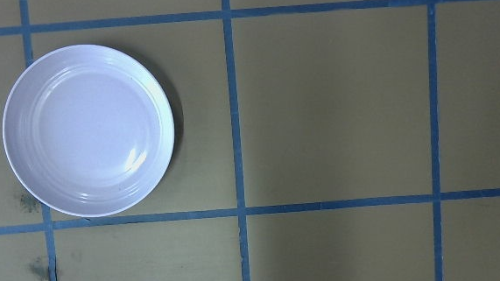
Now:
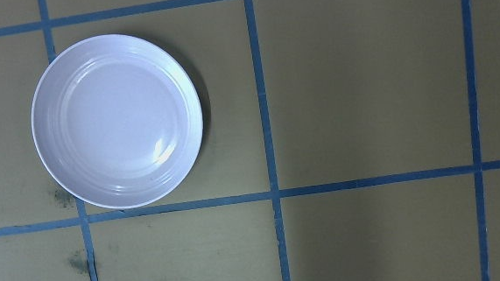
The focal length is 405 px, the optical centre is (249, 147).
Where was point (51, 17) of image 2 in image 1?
[31, 22]
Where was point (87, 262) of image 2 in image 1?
[48, 268]
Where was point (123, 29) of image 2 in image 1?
[102, 40]
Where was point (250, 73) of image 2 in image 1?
[225, 91]
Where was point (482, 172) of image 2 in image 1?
[441, 201]
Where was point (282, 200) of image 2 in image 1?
[248, 217]
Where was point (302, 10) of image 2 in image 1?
[278, 35]
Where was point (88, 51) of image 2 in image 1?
[65, 59]
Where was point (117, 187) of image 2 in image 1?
[84, 195]
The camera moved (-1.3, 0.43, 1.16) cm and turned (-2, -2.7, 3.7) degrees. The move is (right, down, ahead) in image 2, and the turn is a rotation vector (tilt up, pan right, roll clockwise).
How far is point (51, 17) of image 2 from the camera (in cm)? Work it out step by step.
Same point in image 1: (31, 22)
Lens distortion: small
Without the rotation = (31, 22) rotated by (2, 2.7, -3.7) degrees = (45, 23)
Disparity in x = 45 - 51 = -6 px, too small to triangulate
Depth by eye ~ 47.9 cm
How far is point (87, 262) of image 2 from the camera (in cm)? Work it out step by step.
Same point in image 1: (48, 268)
Lens distortion: small
Without the rotation = (48, 268) rotated by (2, 2.7, -3.7) degrees = (81, 262)
Disparity in x = 81 - 87 = -6 px, too small to triangulate
Depth by eye ~ 51.5 cm
